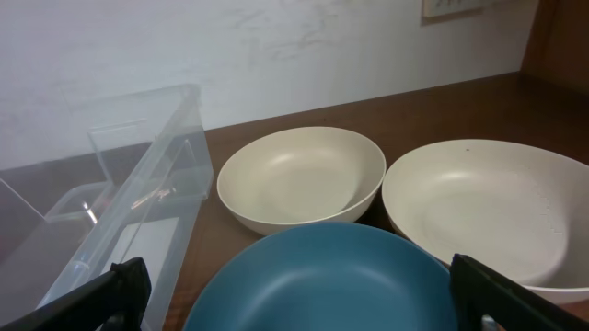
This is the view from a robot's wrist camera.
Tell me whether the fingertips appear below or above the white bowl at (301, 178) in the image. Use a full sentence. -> The fingertips appear below the white bowl at (301, 178) in the image.
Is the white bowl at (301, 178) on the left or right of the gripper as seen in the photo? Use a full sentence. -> The white bowl at (301, 178) is positioned to the gripper's right.
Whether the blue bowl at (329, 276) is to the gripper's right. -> yes
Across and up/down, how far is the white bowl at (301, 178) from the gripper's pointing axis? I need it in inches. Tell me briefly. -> It's 0.4 inches right and 4.9 inches down.
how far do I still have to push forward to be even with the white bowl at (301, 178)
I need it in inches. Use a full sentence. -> Projected onto the approach axis, the distance from the fingertips to the white bowl at (301, 178) comes to 12.0 inches.
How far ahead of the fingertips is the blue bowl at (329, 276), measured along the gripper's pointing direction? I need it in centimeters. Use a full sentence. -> Along the gripper's pointing direction, the blue bowl at (329, 276) lies ahead of the fingertips by 13.5 centimeters.
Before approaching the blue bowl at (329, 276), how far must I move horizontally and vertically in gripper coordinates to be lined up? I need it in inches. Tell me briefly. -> Go 1.3 inches right and 5.4 inches down.
